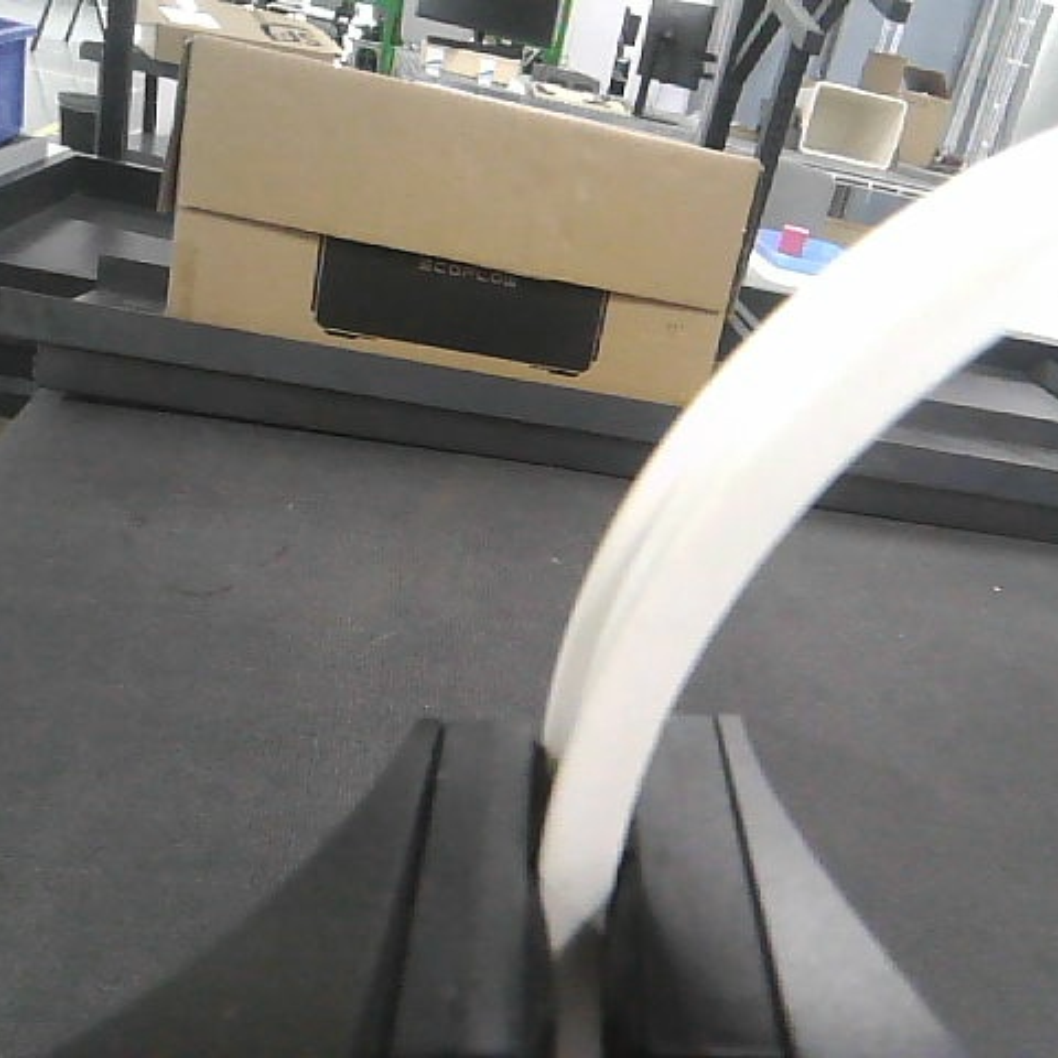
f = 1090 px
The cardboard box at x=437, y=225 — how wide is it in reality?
21.4 cm
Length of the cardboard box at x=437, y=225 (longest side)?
45.3 cm
